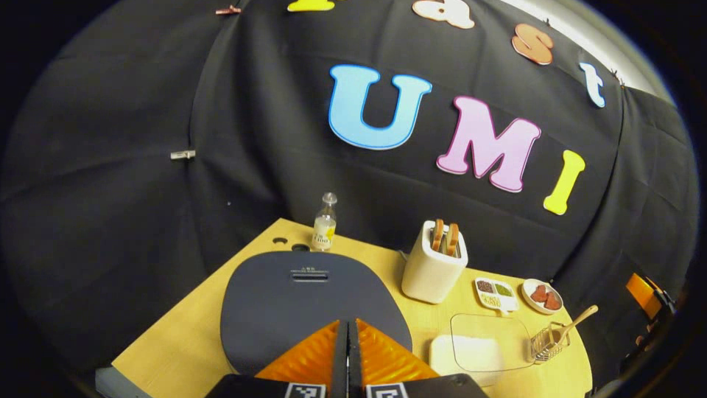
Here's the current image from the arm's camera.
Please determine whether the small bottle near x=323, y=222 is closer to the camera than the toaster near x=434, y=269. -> No
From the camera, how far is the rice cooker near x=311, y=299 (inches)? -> 9.1 inches
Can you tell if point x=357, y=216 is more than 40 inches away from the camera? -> No
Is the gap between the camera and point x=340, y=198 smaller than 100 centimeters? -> Yes
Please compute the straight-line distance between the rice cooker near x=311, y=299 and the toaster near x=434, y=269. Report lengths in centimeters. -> 35.2 centimeters
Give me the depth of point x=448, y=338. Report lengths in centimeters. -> 38.5 centimeters
